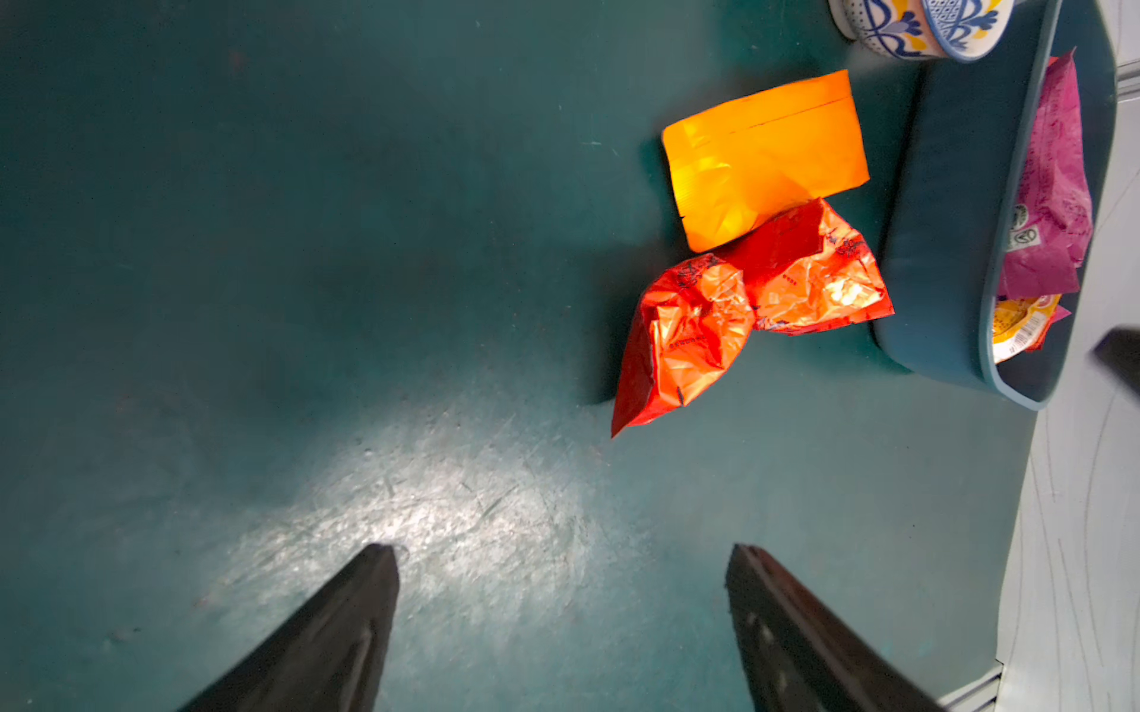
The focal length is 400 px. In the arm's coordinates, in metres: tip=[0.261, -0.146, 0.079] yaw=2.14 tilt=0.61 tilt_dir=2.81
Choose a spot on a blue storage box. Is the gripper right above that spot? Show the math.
Blue storage box: pixel (944, 215)
Spot straight below the gripper: (478, 466)
Gap right in the picture ≈ 0.277 m
Gap up in the picture ≈ 0.109 m
Picture right, in the arm's axes = (cos(yaw), sin(yaw)) = (cos(2.14), sin(2.14)) = (-0.539, 0.842)
Picture up, in the arm's axes = (-sin(yaw), cos(yaw)) = (-0.842, -0.539)
Move = gap right × picture right + gap up × picture up = 0.277 × (-0.539, 0.842) + 0.109 × (-0.842, -0.539) = (-0.241, 0.174) m
Target = tip + move = (0.261, -0.146) + (-0.241, 0.174) = (0.020, 0.028) m
Length of the move = √((-0.241)² + 0.174²) = 0.297 m
Lined up (within 0.02 m)? 0.297 ≥ 0.02, so no
